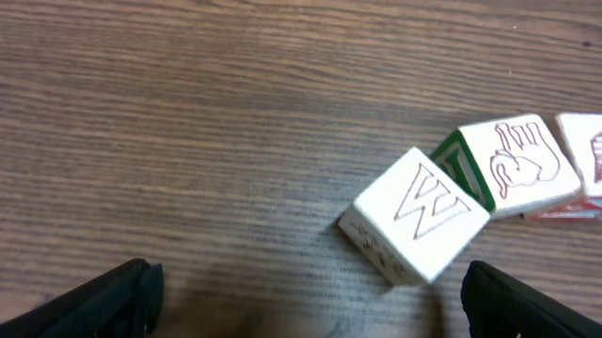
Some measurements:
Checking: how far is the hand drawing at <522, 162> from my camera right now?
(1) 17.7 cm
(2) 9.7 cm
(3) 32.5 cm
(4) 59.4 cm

(2)

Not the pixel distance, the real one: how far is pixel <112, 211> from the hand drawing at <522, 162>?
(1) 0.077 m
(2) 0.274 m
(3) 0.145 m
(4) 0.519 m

(3)

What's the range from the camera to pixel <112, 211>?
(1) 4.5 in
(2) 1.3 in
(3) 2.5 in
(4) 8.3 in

(1)

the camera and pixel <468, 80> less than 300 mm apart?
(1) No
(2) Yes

(2)

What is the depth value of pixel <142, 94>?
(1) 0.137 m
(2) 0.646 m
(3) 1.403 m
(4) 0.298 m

(1)

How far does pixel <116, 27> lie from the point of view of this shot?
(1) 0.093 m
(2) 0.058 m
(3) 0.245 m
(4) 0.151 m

(4)

